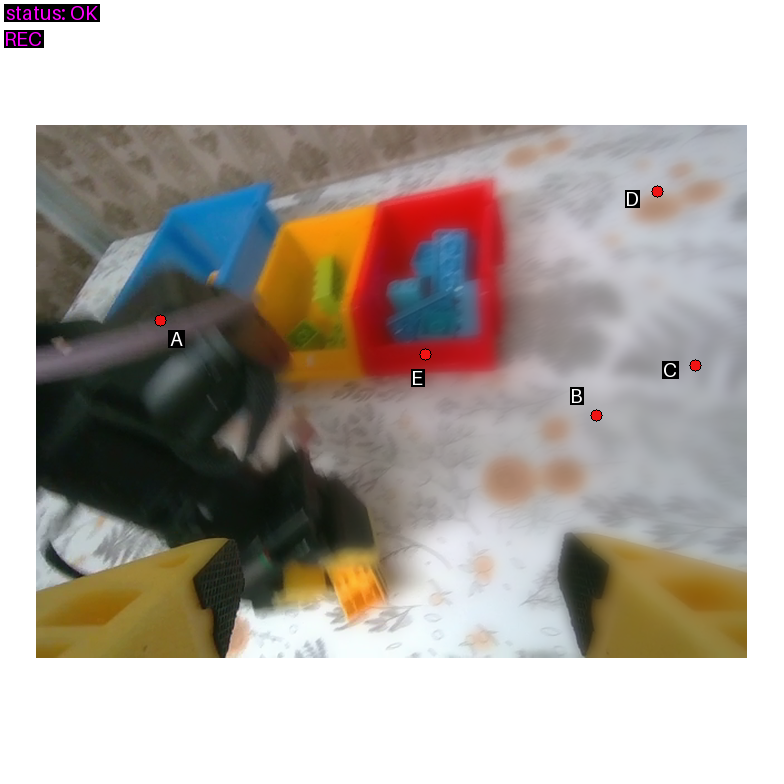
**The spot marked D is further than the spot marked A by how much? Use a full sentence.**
Along the viewing axis, the spot marked D lies beyond the spot marked A by 26.1 cm.

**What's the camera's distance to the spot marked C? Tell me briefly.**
The depth of the spot marked C is 33.0 cm.

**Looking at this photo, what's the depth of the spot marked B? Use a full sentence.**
The camera is separated from the spot marked B by 33.8 cm.

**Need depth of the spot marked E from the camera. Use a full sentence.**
In this image, the depth of the spot marked E is roughly 37.6 cm.

